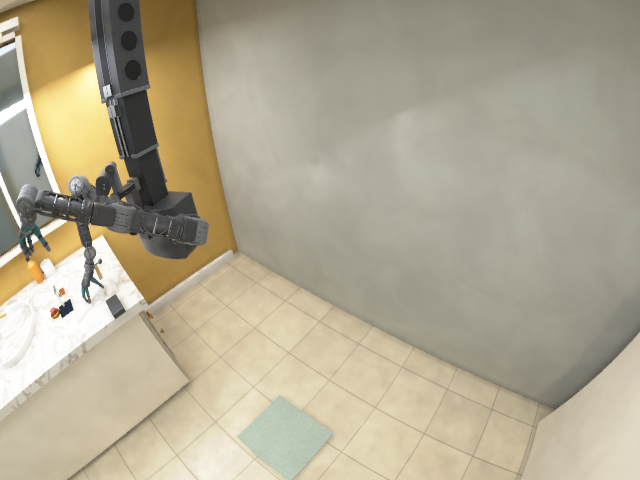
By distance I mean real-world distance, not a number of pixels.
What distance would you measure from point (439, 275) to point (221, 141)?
1891 millimetres

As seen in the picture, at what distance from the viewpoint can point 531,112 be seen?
2.594 feet

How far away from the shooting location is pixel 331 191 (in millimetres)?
1668

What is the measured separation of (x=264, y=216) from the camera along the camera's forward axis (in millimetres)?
2252

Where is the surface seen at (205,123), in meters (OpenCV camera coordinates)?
(-0.939, -0.956, 2.061)

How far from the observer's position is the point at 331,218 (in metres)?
1.783

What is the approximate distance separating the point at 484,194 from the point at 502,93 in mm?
449

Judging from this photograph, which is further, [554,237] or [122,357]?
[122,357]

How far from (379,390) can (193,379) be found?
50.54 inches

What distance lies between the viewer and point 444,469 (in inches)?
44.99

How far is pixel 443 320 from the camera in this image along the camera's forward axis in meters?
1.597

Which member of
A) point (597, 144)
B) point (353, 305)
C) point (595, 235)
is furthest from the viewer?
point (353, 305)

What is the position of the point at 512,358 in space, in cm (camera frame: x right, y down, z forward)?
(118.9, 73.2, 136.2)

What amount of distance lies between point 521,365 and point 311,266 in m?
1.676

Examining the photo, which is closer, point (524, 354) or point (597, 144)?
point (597, 144)

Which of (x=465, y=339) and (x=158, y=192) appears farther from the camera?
(x=465, y=339)

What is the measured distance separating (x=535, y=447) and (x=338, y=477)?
1213 millimetres

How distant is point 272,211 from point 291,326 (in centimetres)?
89.6

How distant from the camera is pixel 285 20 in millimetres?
1213

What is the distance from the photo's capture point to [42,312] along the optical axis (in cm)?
103.4

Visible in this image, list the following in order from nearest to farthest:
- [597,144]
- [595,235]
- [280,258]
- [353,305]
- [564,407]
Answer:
1. [597,144]
2. [595,235]
3. [564,407]
4. [353,305]
5. [280,258]

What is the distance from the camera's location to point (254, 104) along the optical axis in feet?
5.537

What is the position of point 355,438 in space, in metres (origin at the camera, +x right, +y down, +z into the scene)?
(0.210, 1.172, 1.381)
